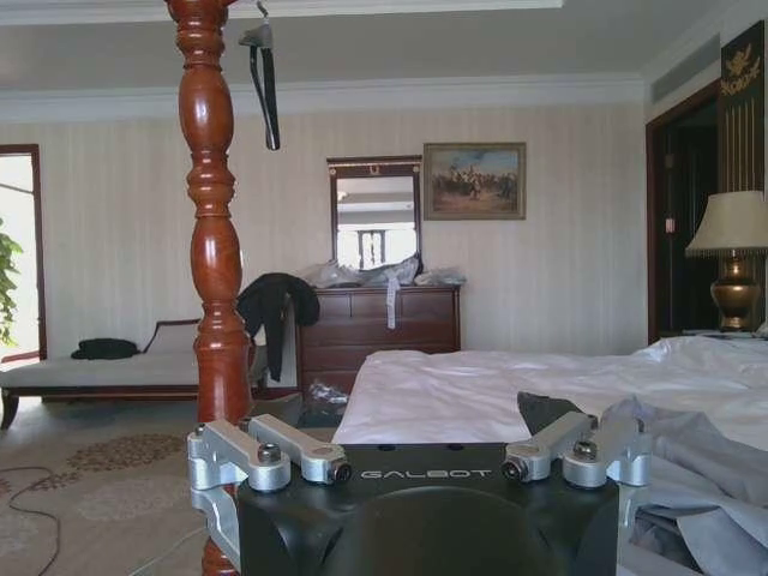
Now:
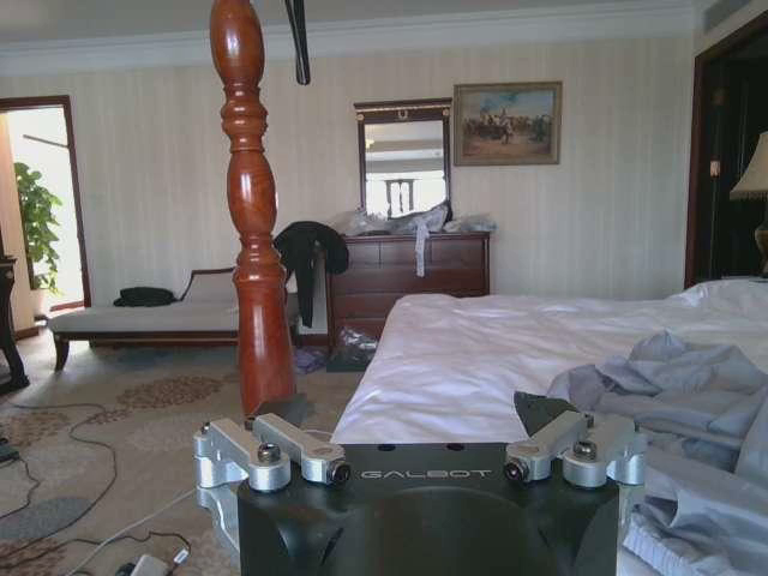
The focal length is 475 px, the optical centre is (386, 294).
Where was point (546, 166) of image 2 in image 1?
[513, 221]
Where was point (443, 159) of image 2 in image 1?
[413, 212]
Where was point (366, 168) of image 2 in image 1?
[338, 219]
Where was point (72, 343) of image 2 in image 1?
[22, 399]
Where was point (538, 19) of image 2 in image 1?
[502, 86]
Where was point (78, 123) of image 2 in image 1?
[46, 171]
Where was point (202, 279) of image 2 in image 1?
[167, 330]
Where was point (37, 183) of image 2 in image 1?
[1, 229]
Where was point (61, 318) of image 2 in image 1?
[13, 372]
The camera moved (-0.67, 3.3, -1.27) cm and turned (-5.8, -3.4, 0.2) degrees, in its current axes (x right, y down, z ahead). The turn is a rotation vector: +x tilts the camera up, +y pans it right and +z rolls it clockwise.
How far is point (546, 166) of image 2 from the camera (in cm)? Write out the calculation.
In image 1: (513, 221)
Lens distortion: small
With the camera's turn undone = (513, 221) rotated by (5.8, 3.4, -0.2) degrees = (546, 168)
Shift in y = 168 − 166 = 2 px, too small to triangulate
Depth ≈ 367.4 cm
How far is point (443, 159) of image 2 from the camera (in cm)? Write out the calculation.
In image 1: (413, 212)
Lens distortion: small
With the camera's turn undone = (413, 212) rotated by (5.8, 3.4, -0.2) degrees = (442, 161)
Shift in y = 161 − 159 = 2 px, too small to triangulate
Depth ≈ 368.0 cm
